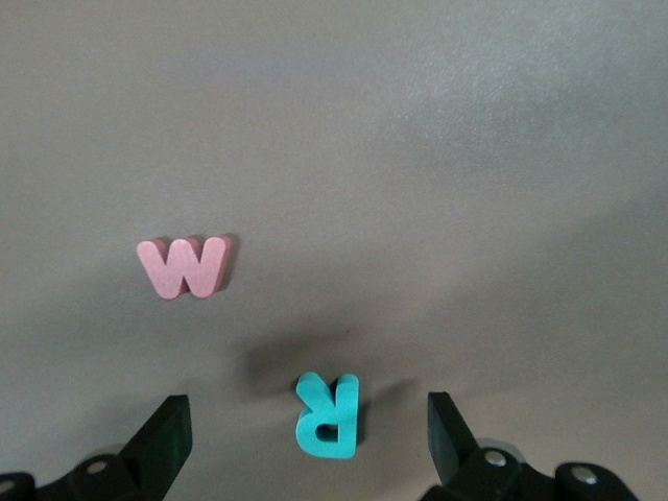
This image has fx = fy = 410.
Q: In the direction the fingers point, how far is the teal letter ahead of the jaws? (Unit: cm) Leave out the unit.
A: 0.5
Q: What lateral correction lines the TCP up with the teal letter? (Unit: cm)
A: right by 0.7
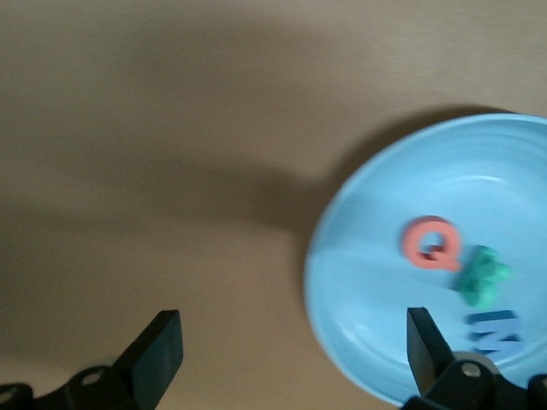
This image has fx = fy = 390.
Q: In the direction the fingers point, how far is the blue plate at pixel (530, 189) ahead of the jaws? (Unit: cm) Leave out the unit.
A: 6.2
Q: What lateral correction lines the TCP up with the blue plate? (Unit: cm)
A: right by 13.4
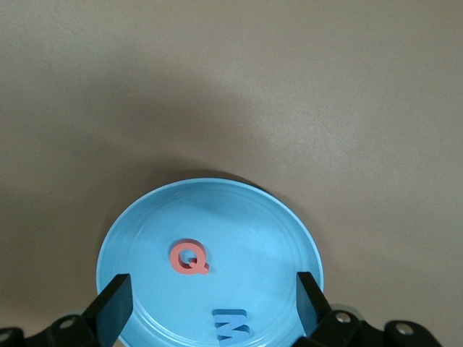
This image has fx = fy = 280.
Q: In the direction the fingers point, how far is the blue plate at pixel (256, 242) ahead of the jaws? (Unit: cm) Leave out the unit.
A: 8.9
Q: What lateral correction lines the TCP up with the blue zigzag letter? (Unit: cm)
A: right by 0.9
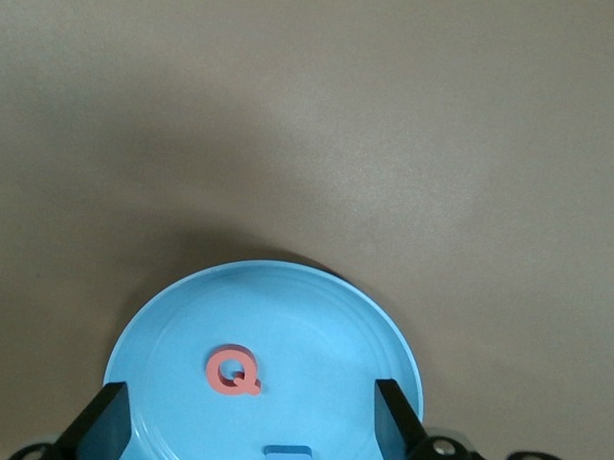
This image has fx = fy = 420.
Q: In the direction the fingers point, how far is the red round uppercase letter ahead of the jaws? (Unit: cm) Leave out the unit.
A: 9.7
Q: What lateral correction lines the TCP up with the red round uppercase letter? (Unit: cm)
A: left by 1.0
